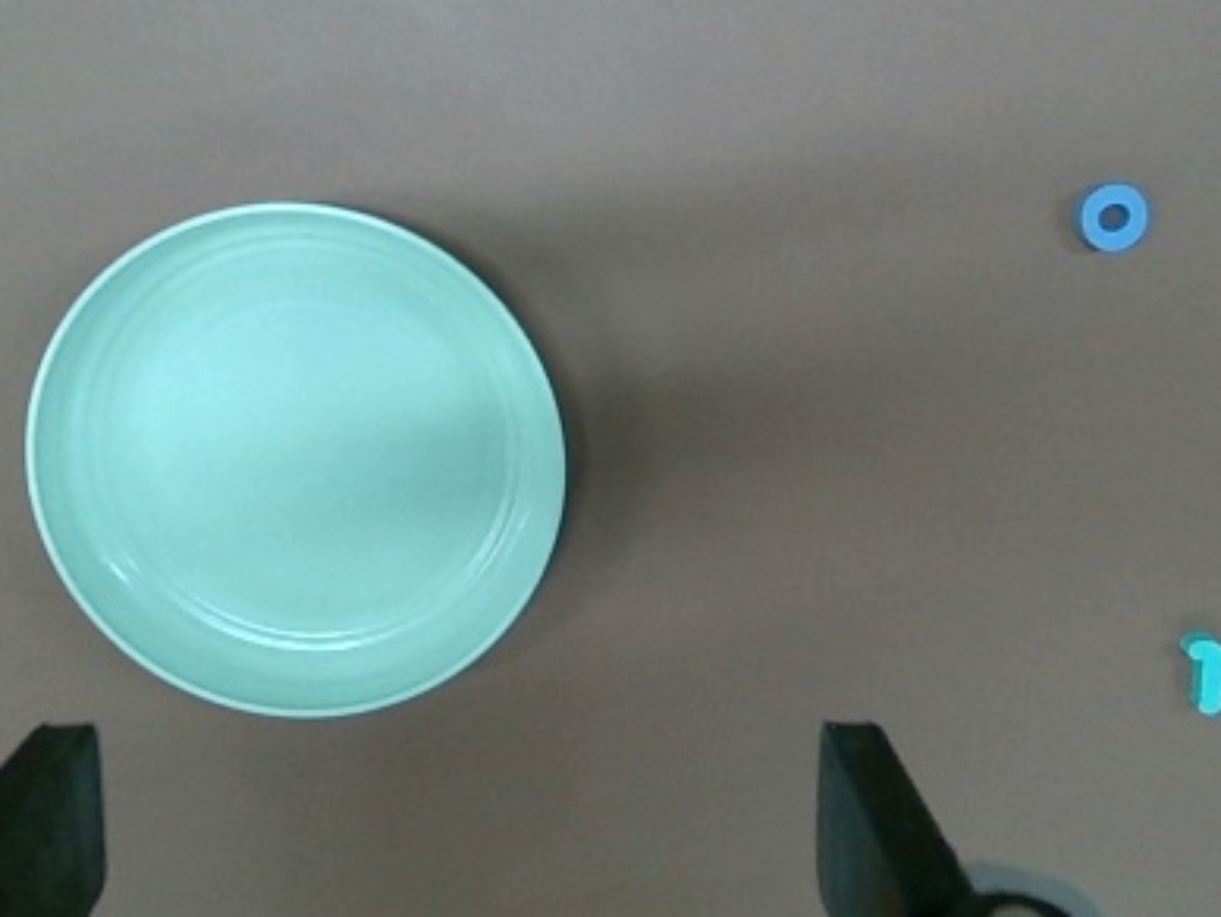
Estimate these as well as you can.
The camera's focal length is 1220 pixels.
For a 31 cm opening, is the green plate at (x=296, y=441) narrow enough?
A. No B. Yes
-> B
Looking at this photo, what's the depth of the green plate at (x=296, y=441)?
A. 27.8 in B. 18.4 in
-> B
